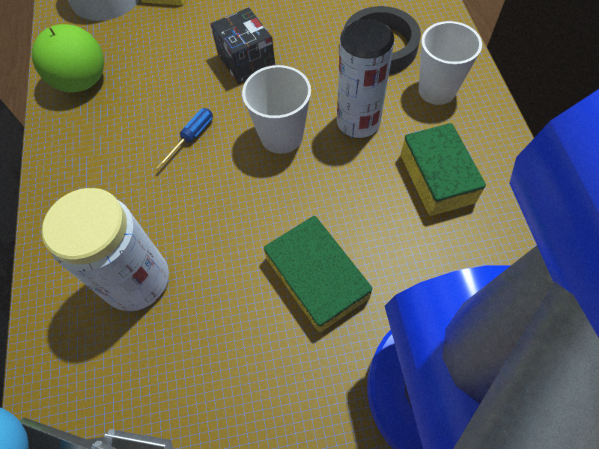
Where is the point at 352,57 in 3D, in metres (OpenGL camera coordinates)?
(0.051, 0.162, -0.477)

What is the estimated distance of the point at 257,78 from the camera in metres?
0.540

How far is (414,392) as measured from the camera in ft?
1.099

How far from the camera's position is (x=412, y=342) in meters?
0.335

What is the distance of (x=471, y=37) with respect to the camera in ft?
1.833

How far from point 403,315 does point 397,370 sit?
0.345 feet

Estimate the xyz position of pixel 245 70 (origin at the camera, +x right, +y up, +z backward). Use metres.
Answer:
(-0.069, 0.195, -0.620)

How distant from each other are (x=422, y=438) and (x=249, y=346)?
0.660 feet

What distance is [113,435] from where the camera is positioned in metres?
0.350

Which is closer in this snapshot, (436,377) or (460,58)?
(436,377)

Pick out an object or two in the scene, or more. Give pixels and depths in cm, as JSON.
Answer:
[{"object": "sponge", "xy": [317, 273], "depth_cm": 48.0}, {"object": "cup", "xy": [278, 99], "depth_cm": 57.5}, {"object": "jar", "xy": [105, 248], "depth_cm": 38.8}]

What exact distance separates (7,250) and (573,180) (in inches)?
36.90

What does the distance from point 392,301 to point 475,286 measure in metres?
0.061

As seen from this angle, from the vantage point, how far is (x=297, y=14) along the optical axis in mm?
689

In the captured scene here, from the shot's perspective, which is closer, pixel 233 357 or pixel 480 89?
pixel 233 357

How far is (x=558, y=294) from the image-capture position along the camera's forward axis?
200mm

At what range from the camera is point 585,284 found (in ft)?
0.589

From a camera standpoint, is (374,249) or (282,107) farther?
(282,107)
